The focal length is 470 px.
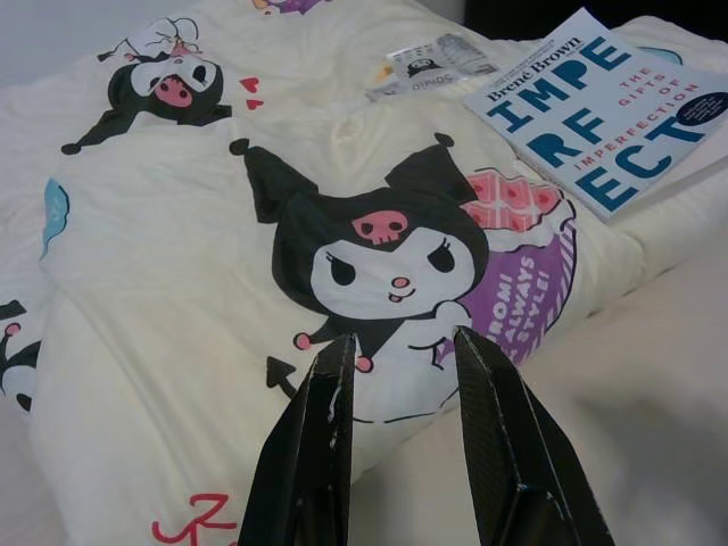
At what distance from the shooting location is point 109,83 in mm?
568

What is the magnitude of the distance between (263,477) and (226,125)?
35.8 cm

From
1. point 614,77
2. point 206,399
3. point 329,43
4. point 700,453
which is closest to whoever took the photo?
point 206,399

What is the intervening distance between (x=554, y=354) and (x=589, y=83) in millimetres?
244

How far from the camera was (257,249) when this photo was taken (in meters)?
0.315

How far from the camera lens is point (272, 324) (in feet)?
0.938

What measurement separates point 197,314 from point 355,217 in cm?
12.4

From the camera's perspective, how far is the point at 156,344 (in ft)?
0.912

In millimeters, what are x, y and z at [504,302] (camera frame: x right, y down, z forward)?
(86, 18, 298)

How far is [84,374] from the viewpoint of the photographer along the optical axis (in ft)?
0.888

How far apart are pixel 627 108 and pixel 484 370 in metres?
0.381

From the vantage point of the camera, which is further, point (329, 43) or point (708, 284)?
point (329, 43)

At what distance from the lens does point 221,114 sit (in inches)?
21.95

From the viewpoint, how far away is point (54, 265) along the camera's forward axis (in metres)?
0.314

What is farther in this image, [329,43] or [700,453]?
[329,43]

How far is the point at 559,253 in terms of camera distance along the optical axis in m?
0.320

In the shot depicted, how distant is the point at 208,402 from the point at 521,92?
37.7cm

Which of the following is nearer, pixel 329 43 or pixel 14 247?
pixel 14 247

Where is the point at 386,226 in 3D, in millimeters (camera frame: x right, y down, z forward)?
(11, -33, 324)

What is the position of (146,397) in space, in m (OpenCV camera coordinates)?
(-0.128, 0.071, 0.264)

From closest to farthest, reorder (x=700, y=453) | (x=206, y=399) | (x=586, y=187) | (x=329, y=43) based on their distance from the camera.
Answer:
(x=206, y=399)
(x=700, y=453)
(x=586, y=187)
(x=329, y=43)

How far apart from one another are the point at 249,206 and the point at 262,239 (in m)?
0.033

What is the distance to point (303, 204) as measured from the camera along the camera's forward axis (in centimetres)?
33.1
